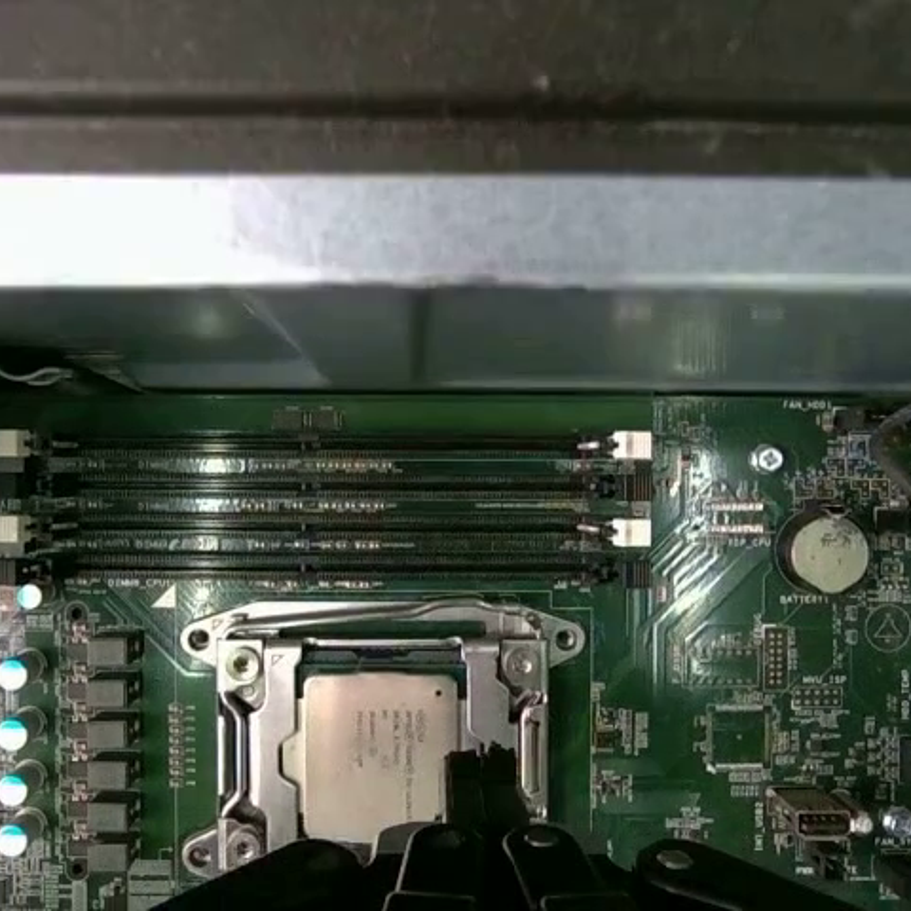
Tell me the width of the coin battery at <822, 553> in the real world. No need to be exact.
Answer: Looks like 2 centimetres.
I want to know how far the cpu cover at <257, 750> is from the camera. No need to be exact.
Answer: The camera is 19 centimetres from the cpu cover at <257, 750>.
